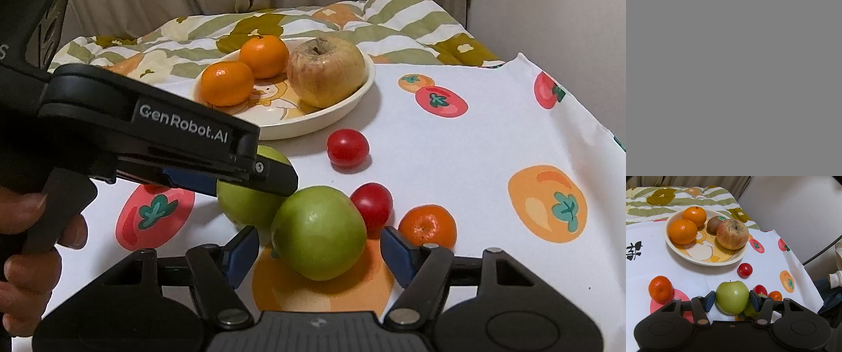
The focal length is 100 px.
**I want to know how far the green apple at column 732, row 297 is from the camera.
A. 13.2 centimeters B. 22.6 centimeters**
A.

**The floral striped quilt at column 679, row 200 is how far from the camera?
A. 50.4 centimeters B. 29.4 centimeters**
A.

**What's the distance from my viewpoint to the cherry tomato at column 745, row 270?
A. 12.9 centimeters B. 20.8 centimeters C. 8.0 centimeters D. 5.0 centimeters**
B.

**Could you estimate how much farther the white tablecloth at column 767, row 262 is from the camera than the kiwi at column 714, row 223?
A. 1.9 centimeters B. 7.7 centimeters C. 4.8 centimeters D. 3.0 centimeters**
B.

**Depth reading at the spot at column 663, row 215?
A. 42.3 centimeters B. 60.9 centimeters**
A.

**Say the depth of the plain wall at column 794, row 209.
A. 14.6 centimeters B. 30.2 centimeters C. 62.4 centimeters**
C.

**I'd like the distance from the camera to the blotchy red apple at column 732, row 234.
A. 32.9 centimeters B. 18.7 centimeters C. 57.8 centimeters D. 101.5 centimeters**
B.

